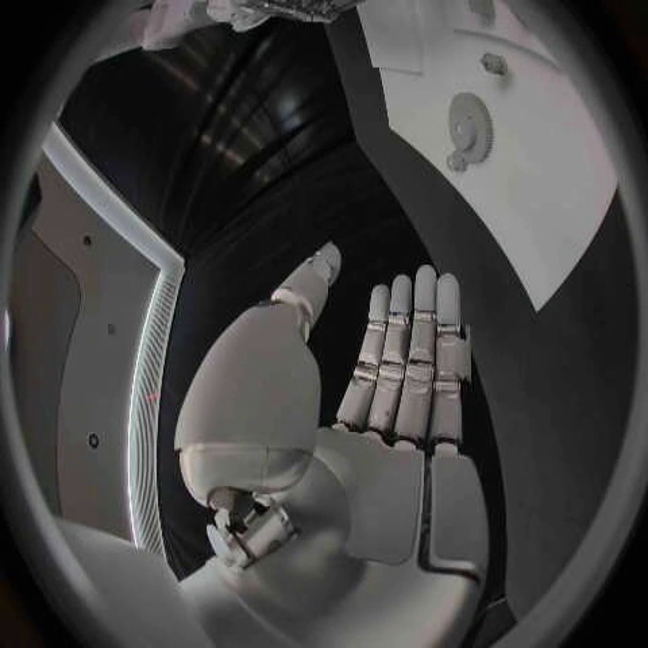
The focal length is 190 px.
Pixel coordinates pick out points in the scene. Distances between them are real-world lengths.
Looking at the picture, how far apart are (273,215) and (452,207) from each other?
4.304 ft

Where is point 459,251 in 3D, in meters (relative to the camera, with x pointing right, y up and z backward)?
(0.223, 0.097, -0.251)

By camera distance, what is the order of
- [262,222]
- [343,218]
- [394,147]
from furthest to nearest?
[262,222] > [343,218] > [394,147]

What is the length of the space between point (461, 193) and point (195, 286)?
1868 millimetres

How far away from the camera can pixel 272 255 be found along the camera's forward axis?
1.135 meters

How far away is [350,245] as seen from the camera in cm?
95.4

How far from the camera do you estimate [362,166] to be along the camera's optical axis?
1.105 metres

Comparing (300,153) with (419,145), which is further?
(300,153)

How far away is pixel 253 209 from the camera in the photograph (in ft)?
4.616

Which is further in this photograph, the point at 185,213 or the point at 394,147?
the point at 185,213

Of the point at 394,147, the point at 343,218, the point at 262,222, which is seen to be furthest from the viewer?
the point at 262,222

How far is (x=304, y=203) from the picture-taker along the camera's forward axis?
1.185m

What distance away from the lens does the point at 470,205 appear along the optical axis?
0.175 m

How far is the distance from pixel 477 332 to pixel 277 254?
110.1cm

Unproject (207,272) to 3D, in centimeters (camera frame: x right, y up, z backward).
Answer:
(-105.6, 37.2, -140.6)

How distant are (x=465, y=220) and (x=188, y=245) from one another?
7.364 ft

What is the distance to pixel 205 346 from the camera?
1.144 metres

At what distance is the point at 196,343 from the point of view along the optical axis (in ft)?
3.953

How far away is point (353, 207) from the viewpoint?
3.359 ft

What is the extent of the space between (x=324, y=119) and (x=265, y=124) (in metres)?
0.448

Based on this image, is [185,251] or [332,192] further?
[185,251]

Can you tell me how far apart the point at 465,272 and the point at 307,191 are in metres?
1.263

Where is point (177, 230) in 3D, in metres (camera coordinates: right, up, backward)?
(-1.451, 0.736, -1.354)
